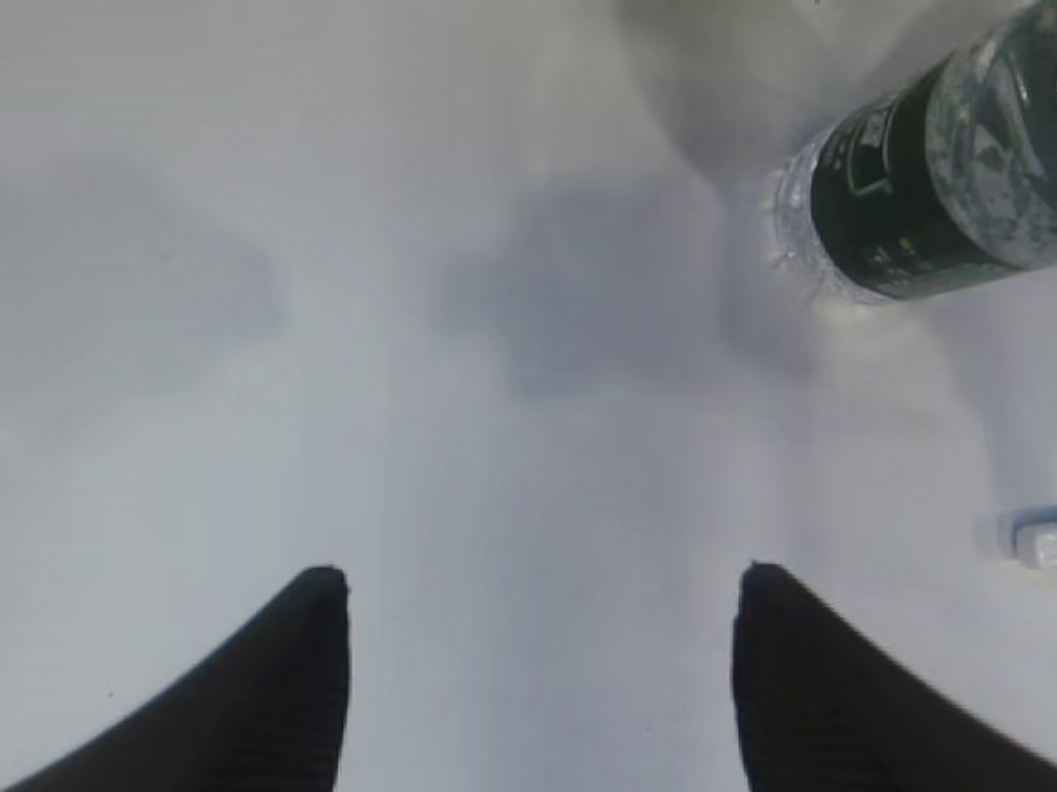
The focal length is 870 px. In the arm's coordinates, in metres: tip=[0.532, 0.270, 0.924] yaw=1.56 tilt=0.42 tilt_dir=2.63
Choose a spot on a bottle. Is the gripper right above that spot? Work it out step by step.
Bottle: pixel (956, 185)
Going straight down, the gripper lands at: (438, 509)
Error right in the image ≈ 0.102 m
Error up in the image ≈ 0.079 m
Image right, in the arm's axes = (cos(yaw), sin(yaw)) = (cos(1.56), sin(1.56)) = (0.011, 1.000)
Image up, in the arm's axes = (-sin(yaw), cos(yaw)) = (-1.000, 0.011)
Move = error right × image right + error up × image up = 0.102 × (0.011, 1.000) + 0.079 × (-1.000, 0.011) = (-0.078, 0.103) m
Target = tip + move = (0.532, 0.270) + (-0.078, 0.103) = (0.454, 0.373) m
Length of the move = √((-0.078)² + 0.103²) = 0.129 m
Lined up (within 0.02 m)? 0.129 ≥ 0.02, so no
